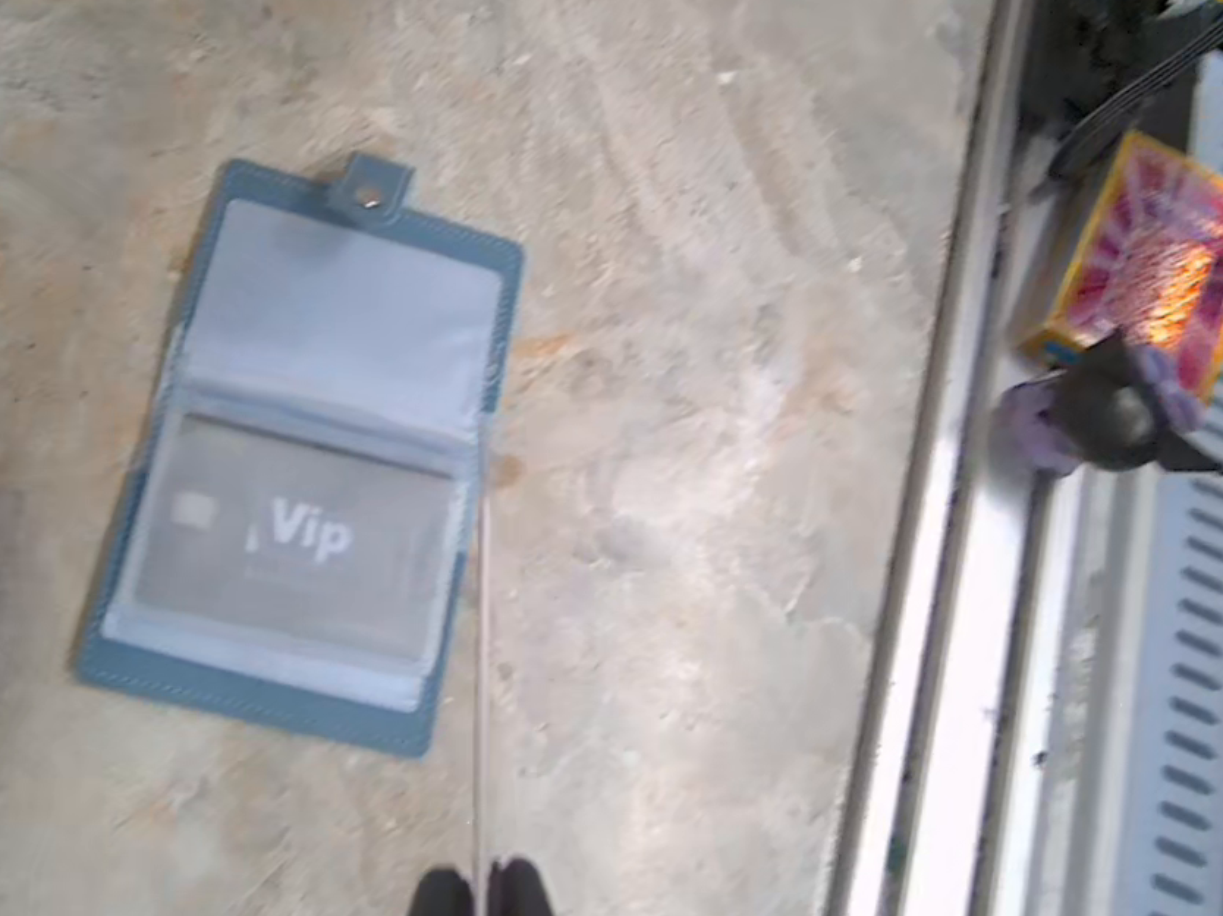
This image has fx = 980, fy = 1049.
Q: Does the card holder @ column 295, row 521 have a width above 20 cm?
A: no
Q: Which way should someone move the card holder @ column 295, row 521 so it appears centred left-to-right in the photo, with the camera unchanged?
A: right
